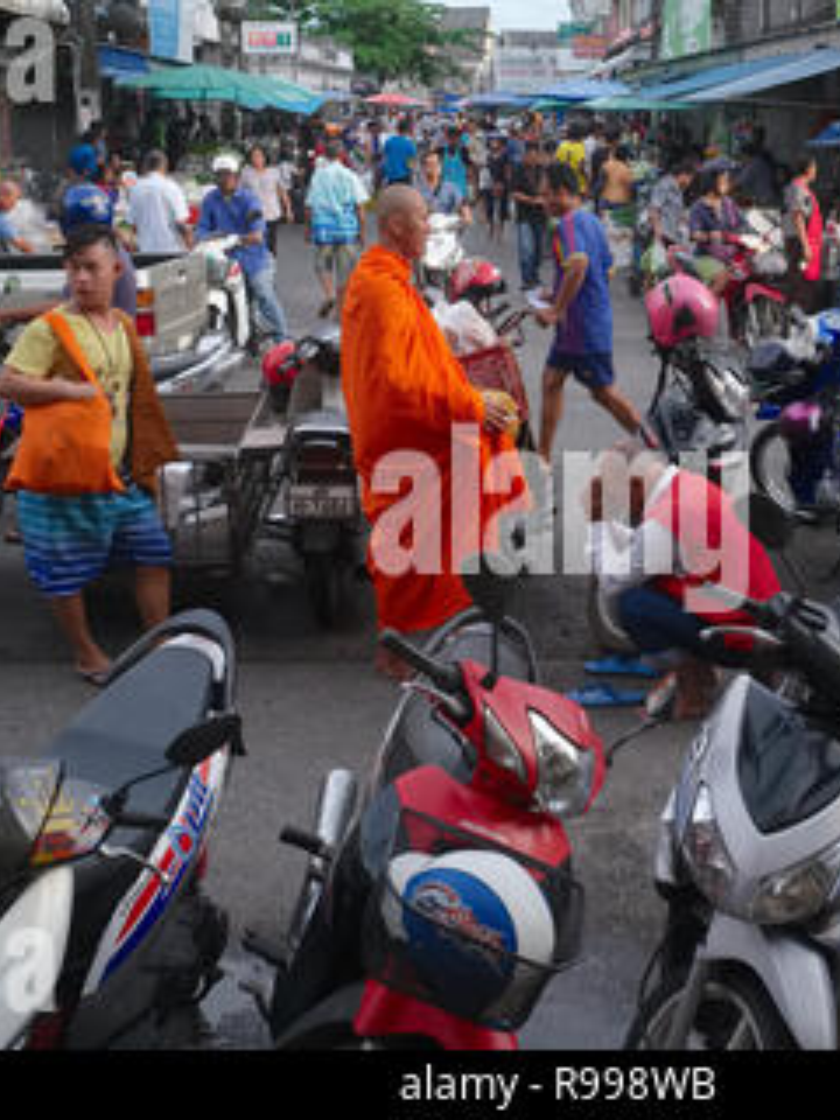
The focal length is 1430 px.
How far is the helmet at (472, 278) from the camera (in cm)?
707.6
